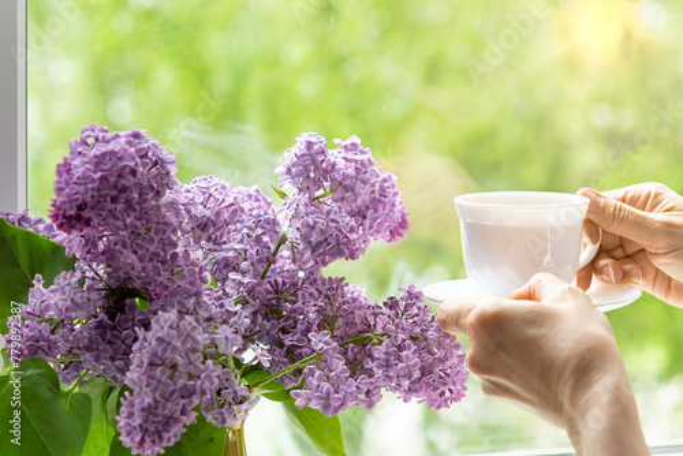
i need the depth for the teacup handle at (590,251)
approximately 77.4 cm
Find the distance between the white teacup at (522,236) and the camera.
approximately 71.0 cm
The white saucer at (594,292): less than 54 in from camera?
yes
